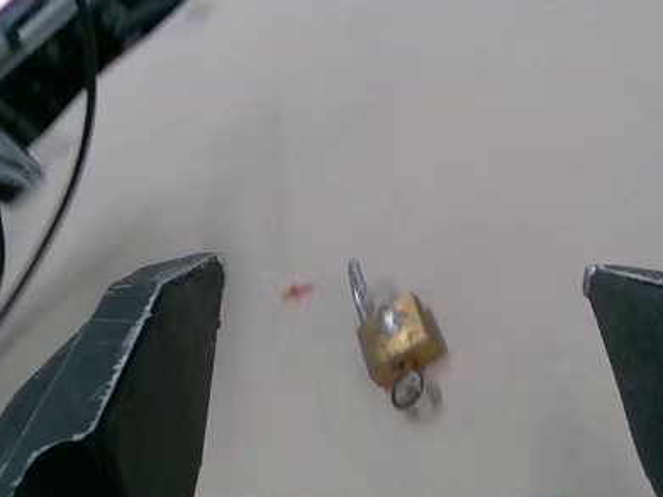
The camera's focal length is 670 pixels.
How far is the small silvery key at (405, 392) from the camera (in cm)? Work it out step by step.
True size: about 1.2 cm
Endpoints: (394, 404), (423, 375)
Size in pixels = sqrt((423 - 394)^2 + (404 - 375)^2) = 41 px
Depth = focal length * true size / size in pixels = 670 * 1.2 / 41 = 19.6 cm
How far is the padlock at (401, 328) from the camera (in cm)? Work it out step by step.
True size: about 2.5 cm
Endpoints: (360, 340), (435, 319)
Size in pixels = sqrt((435 - 360)^2 + (340 - 319)^2) = 78 px
Depth = focal length * true size / size in pixels = 670 * 2.5 / 78 = 21.5 cm
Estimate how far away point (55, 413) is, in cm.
6.0
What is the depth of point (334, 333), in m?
0.230
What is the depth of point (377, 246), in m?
0.248
